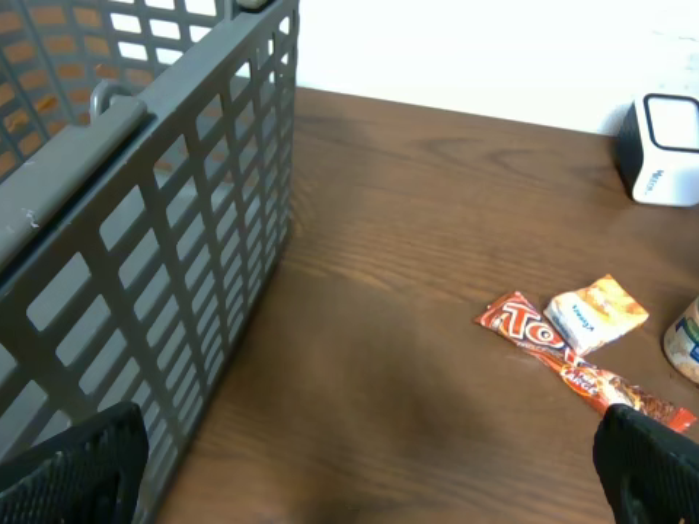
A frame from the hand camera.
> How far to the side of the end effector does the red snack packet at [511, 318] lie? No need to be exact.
right 13 cm
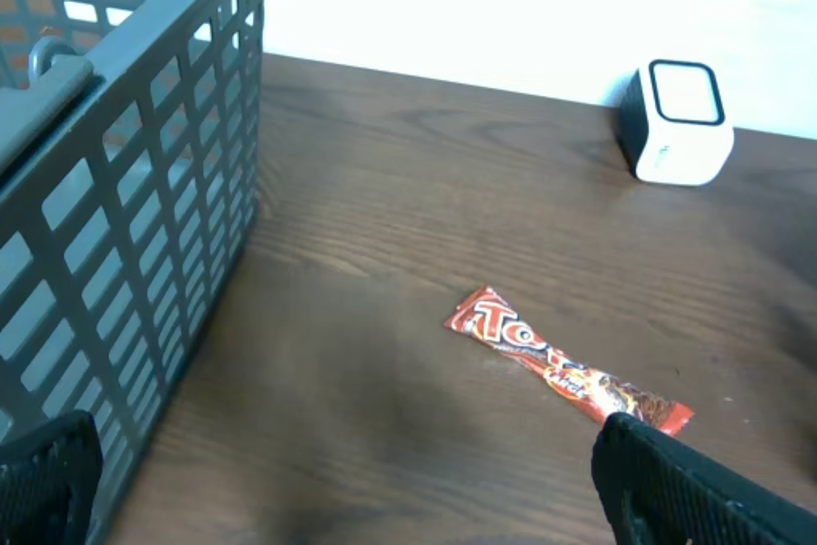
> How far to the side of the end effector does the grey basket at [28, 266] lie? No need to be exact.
left 9 cm
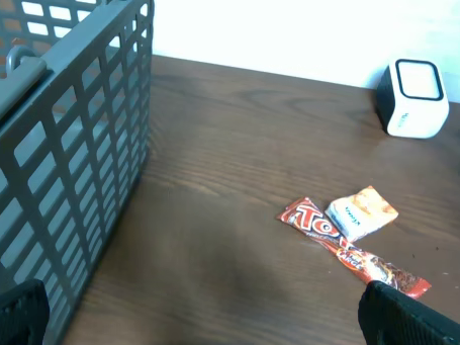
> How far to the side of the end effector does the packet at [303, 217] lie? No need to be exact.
right 13 cm
